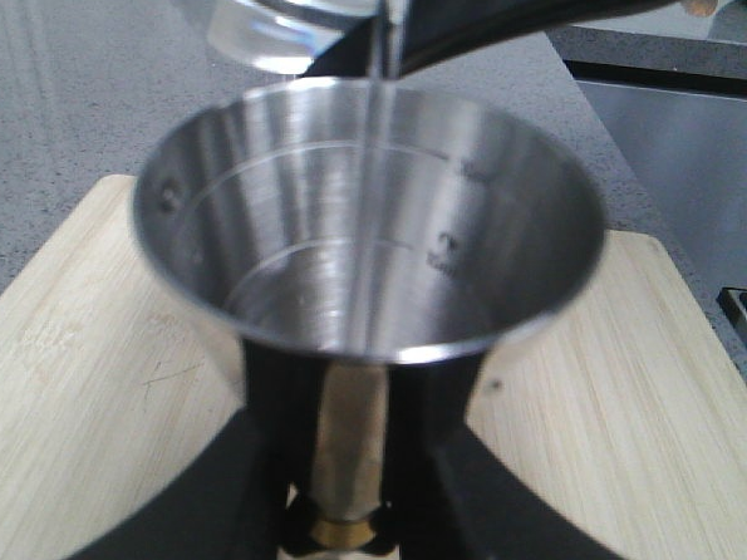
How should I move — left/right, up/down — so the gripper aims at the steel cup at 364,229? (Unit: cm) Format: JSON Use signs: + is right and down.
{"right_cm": 0.3, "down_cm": -4.2}

